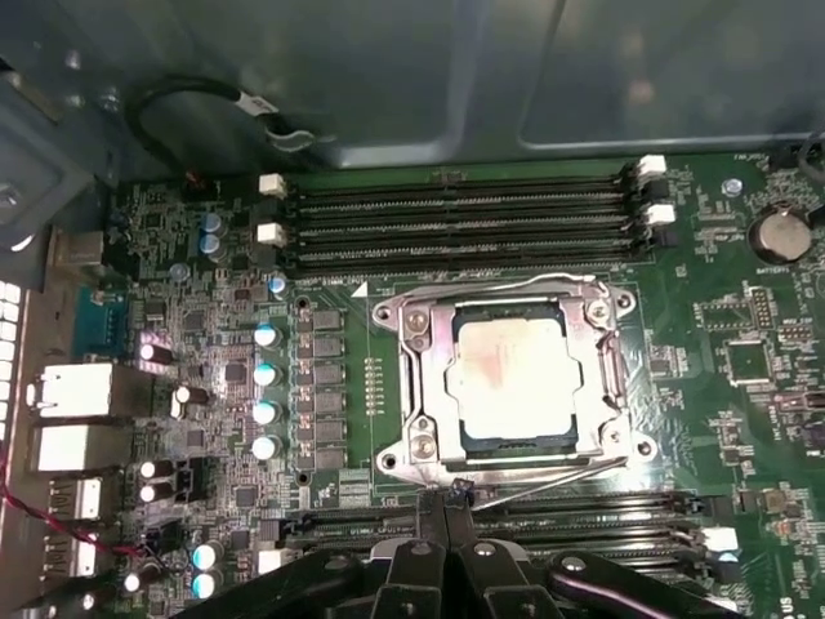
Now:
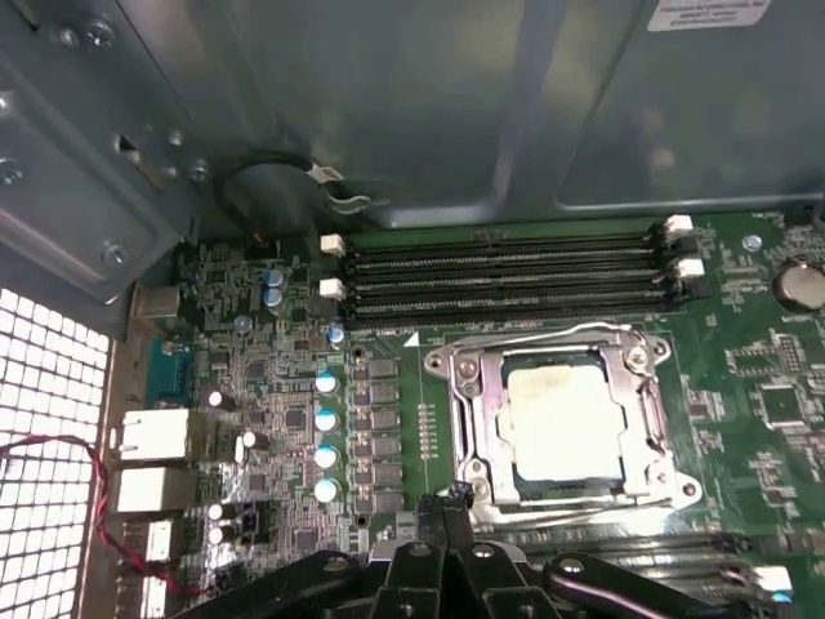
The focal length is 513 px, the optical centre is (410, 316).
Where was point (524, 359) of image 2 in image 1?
[478, 311]
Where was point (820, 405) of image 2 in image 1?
[788, 362]
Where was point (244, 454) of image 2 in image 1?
[181, 409]
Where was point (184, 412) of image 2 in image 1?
[107, 366]
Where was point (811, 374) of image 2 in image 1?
[782, 329]
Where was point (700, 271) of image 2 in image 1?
[671, 218]
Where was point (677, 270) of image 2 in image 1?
[646, 216]
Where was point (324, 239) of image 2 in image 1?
[263, 179]
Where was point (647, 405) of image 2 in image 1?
[606, 361]
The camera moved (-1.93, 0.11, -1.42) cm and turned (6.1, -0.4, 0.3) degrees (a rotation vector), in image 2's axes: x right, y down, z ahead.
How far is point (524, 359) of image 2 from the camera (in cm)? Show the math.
In image 1: (478, 311)
Lens distortion: small
Corrected for the turn = (478, 311) rotated by (-6.1, 0.4, -0.3) degrees = (482, 365)
Shift in x = 482 - 524 = -42 px
Pixels from centre = 482 - 410 = 72 px
Depth = (focal length * move right - pixels from centre * move ahead) / shift = (513 * (-1.93) - 72 * (-1.42)) / (-42) = (-990.09 - (-102.24)) / (-42) = -887.85 / (-42) = 21.1 cm
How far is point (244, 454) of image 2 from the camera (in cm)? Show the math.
In image 1: (181, 409)
Lens distortion: small
Corrected for the turn = (181, 409) rotated by (-6.1, 0.4, -0.3) degrees = (180, 468)
Shift in x = 180 - 244 = -64 px
Pixels from centre = 180 - 410 = -230 px
Depth = (focal length * move right - pixels from centre * move ahead) / shift = (513 * (-1.93) - (-230) * (-1.42)) / (-64) = (-990.09 - 326.6) / (-64) = -1316.69 / (-64) = 20.6 cm
